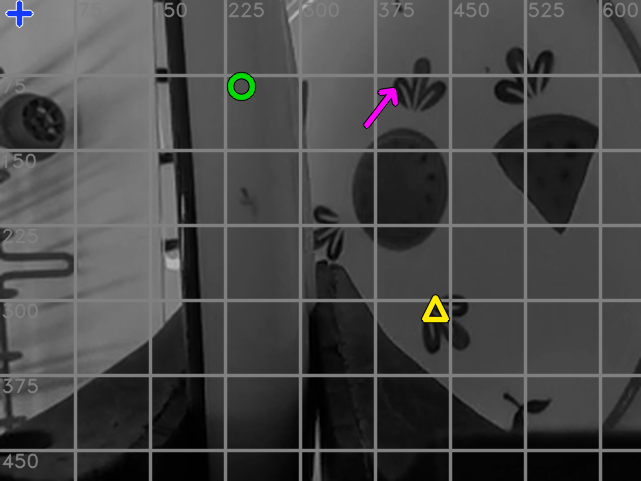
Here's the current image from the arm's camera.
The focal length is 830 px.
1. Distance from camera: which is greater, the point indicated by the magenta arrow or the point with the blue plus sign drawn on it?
My answer is the point with the blue plus sign drawn on it.
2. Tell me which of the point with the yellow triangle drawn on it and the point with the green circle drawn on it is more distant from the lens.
The point with the yellow triangle drawn on it sits farther back.
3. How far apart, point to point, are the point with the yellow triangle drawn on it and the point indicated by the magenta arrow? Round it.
My estimate is 0.08m.
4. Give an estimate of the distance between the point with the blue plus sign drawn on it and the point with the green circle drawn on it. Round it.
It comes to 0.43m.
